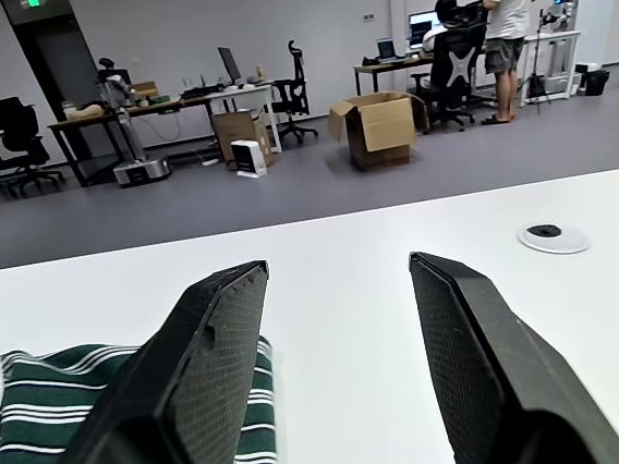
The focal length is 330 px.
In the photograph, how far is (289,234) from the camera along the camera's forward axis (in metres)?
0.441

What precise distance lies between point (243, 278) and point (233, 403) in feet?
0.096

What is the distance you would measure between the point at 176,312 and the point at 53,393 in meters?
0.219

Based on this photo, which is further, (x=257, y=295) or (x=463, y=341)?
(x=257, y=295)

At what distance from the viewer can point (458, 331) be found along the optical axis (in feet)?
0.211

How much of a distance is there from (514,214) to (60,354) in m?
0.456

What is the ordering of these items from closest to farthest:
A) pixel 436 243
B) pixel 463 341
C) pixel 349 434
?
pixel 463 341
pixel 349 434
pixel 436 243

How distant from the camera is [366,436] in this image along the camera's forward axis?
19.0cm

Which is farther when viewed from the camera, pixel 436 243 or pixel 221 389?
pixel 436 243

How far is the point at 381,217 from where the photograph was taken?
43.9cm

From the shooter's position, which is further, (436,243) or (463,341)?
(436,243)

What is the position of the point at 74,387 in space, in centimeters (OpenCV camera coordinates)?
(-15.7, 10.4, 21.6)

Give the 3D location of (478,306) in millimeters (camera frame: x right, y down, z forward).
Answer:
(33, 15, 63)

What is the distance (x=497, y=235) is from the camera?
35.3 cm

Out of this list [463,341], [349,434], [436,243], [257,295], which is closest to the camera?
[463,341]

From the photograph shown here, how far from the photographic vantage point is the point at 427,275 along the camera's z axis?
0.267ft

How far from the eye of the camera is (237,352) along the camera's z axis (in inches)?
2.96

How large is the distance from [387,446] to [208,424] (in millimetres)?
166

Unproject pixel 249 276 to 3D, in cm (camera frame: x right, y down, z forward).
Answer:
(-1.6, 1.2, 8.8)

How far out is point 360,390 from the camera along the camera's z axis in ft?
0.716

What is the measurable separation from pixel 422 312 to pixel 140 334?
0.320m

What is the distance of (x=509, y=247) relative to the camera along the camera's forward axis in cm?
33.2

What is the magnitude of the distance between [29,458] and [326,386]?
0.177 meters
